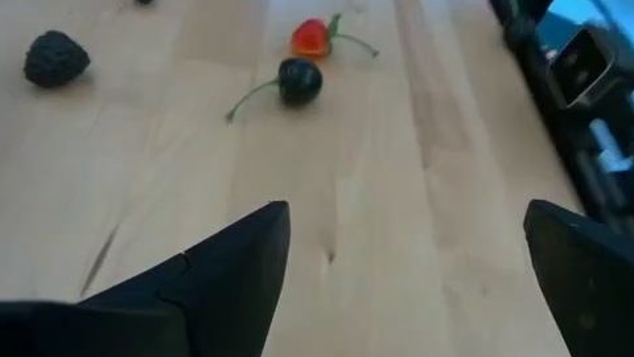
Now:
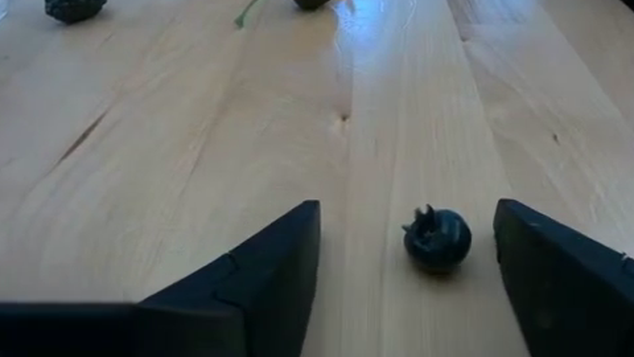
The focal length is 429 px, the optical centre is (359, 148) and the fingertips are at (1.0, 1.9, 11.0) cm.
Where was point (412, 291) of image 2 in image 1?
out of view
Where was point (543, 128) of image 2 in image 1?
[477, 280]
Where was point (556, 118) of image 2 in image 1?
[487, 270]
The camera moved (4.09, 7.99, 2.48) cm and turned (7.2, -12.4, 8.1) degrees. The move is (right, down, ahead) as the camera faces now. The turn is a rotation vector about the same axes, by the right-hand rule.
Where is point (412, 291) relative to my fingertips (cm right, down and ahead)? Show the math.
Same point in image 1: out of view, so can't triangulate
Estimated depth: about 10.2 cm
Right of the camera = (x - centre x) * depth / focal length = (412 - 359) * 10.2 / 429 = 1.3 cm
Down from the camera = (y - centre y) * depth / focal length = (291 - 148) * 10.2 / 429 = 3.4 cm
Offset = (right, down, depth) - fingertips = (1.3, 3.4, 10.2) - (1.0, 1.9, 11.0) = (0.3, 1.5, -0.8) cm
Is that point where the fingertips would close? maybe
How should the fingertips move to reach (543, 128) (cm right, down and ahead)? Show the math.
Same point in image 1: (477, 280)
Lens distortion: small
Corrected for the turn = (477, 280) rotated by (-7.2, 12.4, -8.1) degrees = (619, 330)
Shift in y = 330 - 128 = 202 px
Pixels from centre = 330 - 148 = 182 px
Depth = (focal length * move down - pixels from centre * move ahead) / shift = (429 * 7.99 - 182 * 2.48) / 202 = (3427.71 - 451.36) / 202 = 2976.35 / 202 = 14.7 cm
Right of the camera = (x - centre x) * depth / focal length = (543 - 359) * 14.7 / 429 = 6.3 cm
Down from the camera = (y - centre y) * depth / focal length = (128 - 148) * 14.7 / 429 = -0.7 cm
Offset = (right, down, depth) - fingertips = (6.3, -0.7, 14.7) - (1.0, 1.9, 11.0) = (5.3, -2.6, 3.7) cm
Is that point where the fingertips would close? no
